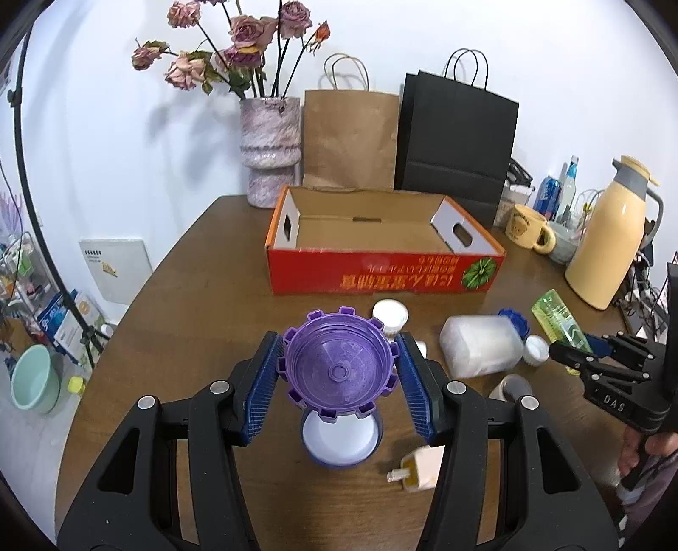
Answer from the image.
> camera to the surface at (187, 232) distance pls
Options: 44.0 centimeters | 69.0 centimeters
44.0 centimeters
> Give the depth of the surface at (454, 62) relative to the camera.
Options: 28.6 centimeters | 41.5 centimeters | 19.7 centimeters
41.5 centimeters
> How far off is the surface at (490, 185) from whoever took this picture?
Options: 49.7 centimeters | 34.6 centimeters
49.7 centimeters
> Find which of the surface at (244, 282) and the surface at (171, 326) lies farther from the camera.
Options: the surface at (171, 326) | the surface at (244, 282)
the surface at (244, 282)
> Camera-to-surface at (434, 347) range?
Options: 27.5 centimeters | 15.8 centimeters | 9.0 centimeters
27.5 centimeters
